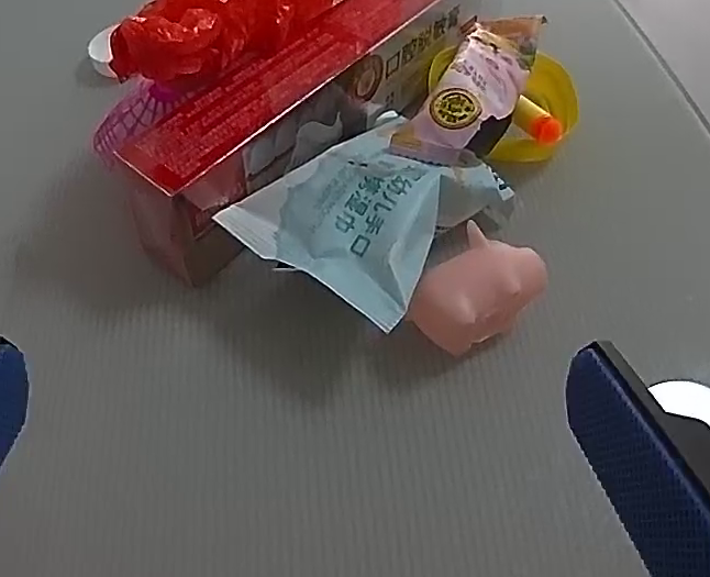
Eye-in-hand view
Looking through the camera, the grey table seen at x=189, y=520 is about 21.3 centimetres away.
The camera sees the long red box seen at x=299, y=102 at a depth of 25.3 centimetres.
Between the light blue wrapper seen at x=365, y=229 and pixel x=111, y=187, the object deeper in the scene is pixel x=111, y=187.
